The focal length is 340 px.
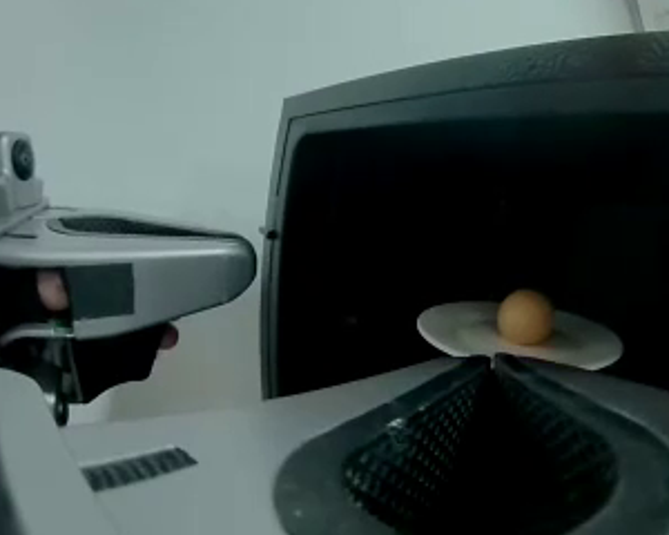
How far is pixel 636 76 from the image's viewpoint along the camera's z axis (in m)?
0.070

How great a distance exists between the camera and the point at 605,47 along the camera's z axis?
0.250 feet

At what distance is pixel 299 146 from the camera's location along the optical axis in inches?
10.05

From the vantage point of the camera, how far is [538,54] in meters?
0.099

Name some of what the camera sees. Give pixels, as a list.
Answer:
- small round orange food [527,317]
